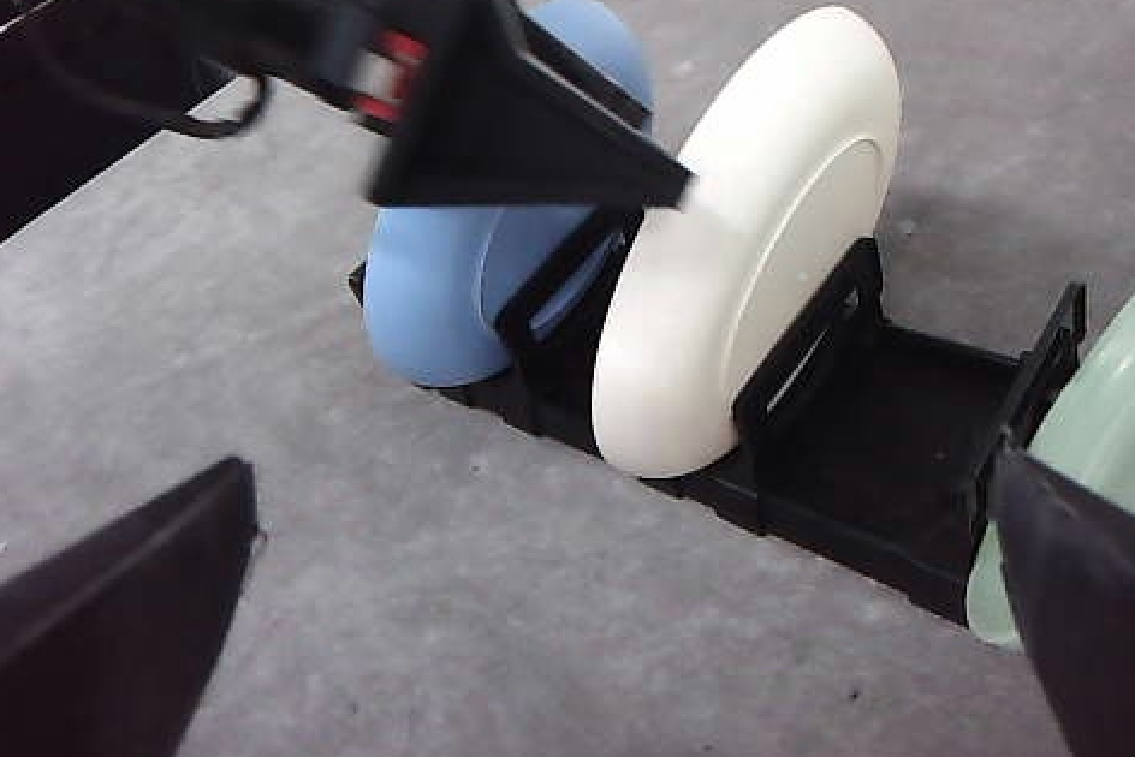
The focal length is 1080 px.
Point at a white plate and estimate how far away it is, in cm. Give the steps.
Position in the image: (792, 150)
Edge pixels: (604, 458), (877, 33)
Apparent size = √((877 − 604)² + (458 − 33)²) = 505 px
Actual size ≈ 18.4 cm
Distance = focal length × actual size / apparent size = 1080 × 18.4 / 505 = 39.4 cm
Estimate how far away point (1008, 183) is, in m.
0.57
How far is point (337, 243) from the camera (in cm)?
72.3
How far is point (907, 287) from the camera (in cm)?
53.8
